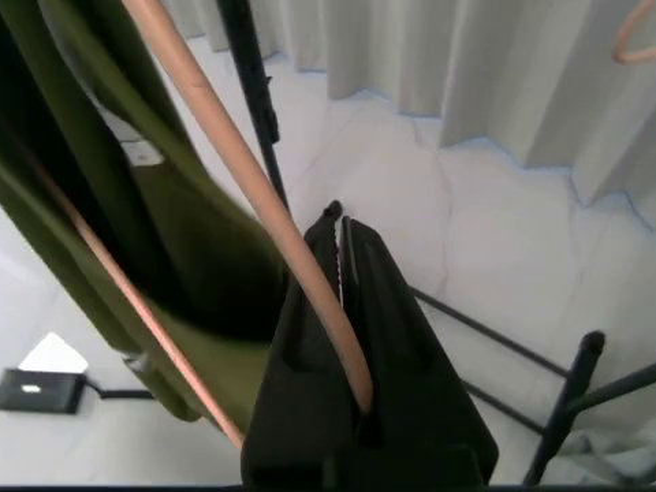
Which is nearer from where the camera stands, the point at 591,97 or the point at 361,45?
the point at 591,97

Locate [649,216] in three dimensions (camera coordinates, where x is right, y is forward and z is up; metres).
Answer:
(0.804, 1.142, 0.074)

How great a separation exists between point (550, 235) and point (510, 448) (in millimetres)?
539

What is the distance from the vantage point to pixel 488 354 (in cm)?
103.0

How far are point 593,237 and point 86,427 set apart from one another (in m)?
1.321

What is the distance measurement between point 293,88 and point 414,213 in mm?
643

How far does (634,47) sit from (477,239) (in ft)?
1.693

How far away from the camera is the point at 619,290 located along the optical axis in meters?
1.079

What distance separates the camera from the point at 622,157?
1.047 m

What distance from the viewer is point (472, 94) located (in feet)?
3.932

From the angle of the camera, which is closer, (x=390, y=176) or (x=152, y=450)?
(x=152, y=450)

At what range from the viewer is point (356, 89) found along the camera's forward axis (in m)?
1.439

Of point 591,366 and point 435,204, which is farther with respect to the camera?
point 435,204

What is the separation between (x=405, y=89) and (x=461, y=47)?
255 millimetres

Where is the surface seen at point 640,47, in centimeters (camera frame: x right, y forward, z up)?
(61.7, 90.1, 39.5)

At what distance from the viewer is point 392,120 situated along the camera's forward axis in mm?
1398

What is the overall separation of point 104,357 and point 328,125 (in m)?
0.935

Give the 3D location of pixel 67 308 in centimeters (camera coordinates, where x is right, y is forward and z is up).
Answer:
(-70.8, 114.8, -16.8)

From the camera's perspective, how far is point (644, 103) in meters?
0.950

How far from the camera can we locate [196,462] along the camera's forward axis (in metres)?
0.935

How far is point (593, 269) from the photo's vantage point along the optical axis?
1.109 metres
